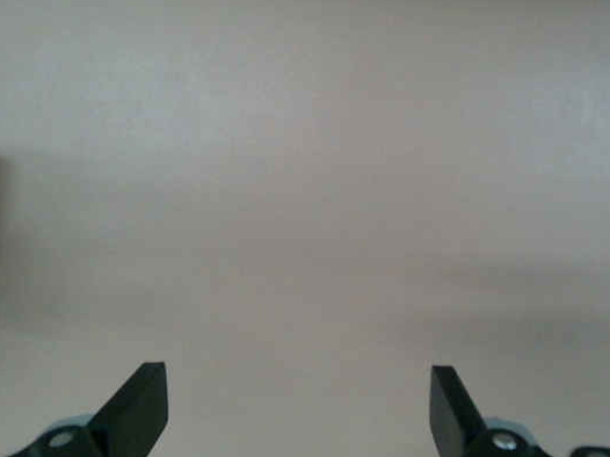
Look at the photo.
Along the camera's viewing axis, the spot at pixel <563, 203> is 54.5 cm out.
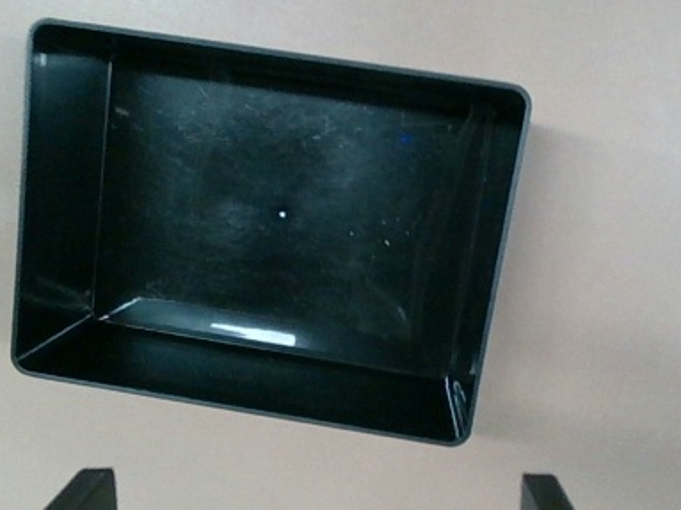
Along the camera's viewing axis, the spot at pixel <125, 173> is 54.6 cm out.
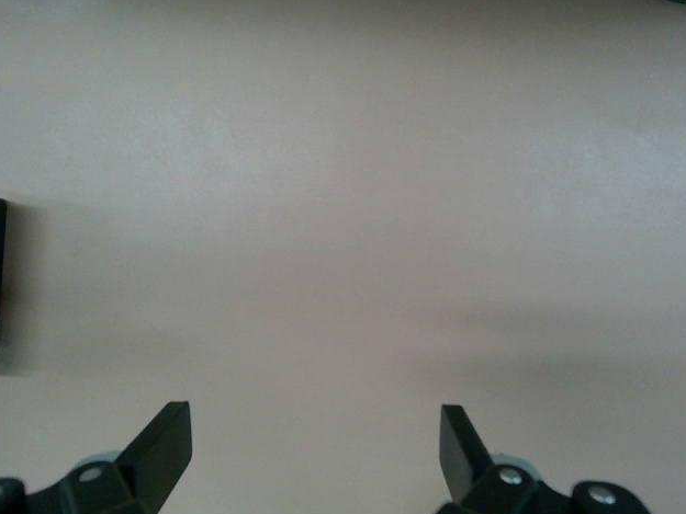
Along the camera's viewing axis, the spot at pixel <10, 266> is 60.0 cm out.
